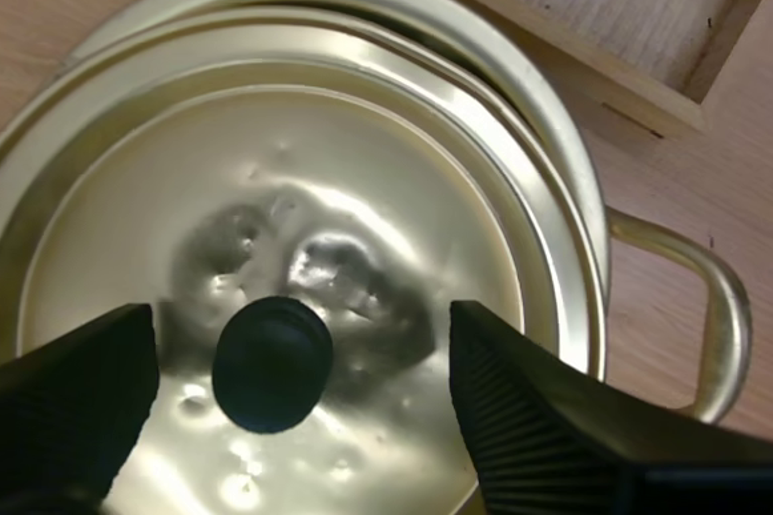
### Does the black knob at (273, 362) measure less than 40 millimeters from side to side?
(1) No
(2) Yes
(2)

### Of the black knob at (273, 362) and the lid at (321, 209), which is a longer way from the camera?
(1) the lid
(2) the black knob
(1)

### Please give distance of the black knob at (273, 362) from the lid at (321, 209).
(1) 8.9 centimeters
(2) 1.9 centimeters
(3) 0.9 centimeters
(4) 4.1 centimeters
(4)

